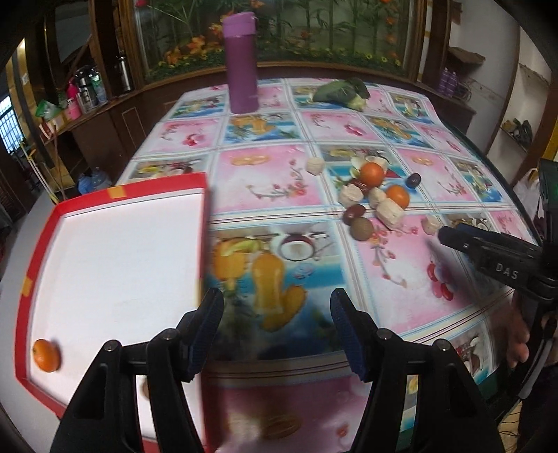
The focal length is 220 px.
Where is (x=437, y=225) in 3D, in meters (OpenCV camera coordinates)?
(0.179, -0.011, 0.191)

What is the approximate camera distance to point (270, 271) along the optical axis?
183mm

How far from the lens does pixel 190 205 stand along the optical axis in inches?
8.79

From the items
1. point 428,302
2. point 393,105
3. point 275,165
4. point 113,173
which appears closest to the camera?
point 428,302

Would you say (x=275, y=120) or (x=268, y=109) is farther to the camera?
(x=268, y=109)

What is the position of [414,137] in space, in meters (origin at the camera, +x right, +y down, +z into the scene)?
(0.285, -0.204, 0.347)

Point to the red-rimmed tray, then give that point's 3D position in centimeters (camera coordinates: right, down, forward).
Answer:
(202, 223), at (-6.5, -1.1, 18.0)

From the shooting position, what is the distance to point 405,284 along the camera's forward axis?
17.0 cm

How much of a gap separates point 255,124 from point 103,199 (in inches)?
11.09

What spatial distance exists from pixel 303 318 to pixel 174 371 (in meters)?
0.117

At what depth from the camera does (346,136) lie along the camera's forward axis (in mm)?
324

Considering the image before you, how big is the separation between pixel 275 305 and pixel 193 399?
0.101 m

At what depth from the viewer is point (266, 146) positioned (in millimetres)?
301

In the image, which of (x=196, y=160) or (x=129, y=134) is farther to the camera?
(x=129, y=134)

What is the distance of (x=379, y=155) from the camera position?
29.1cm

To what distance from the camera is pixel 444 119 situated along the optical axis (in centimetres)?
47.0

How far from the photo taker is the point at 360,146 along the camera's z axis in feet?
0.997

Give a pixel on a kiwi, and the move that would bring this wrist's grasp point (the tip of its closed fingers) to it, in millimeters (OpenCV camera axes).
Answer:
[362, 228], offset (79, -41, 59)

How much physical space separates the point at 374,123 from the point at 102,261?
1.664ft
